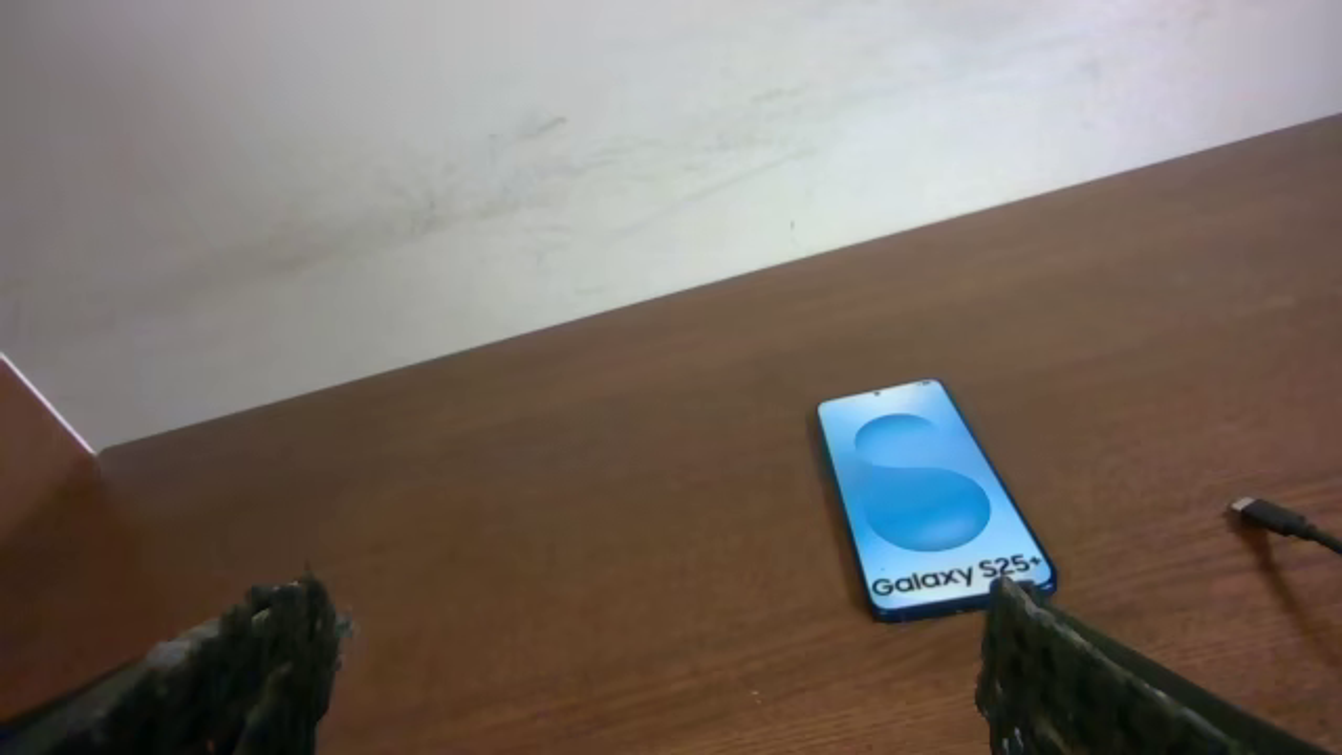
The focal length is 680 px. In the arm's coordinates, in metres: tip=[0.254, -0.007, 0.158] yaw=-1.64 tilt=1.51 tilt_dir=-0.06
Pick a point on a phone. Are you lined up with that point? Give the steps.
Phone: at (944, 537)
Going straight down, the gripper lands: below the picture
Gap right in the picture ≈ 0.082 m
Gap up in the picture ≈ 0.160 m
Picture right, in the arm's axes = (cos(yaw), sin(yaw)) = (cos(-1.64), sin(-1.64)) = (-0.069, -0.998)
Picture up, in the arm's axes = (-sin(yaw), cos(yaw)) = (0.998, -0.069)
Move = gap right * picture right + gap up * picture up = 0.082 * (-0.069, -0.998) + 0.160 * (0.998, -0.069) = (0.154, -0.093) m
Goal = tip + move = (0.254, -0.007) + (0.154, -0.093) = (0.408, -0.100) m
Distance to move = sqrt(0.154^2 + (-0.093)^2) = 0.180 m
Lined up (within 0.02 m)? 0.180 >= 0.02, so no
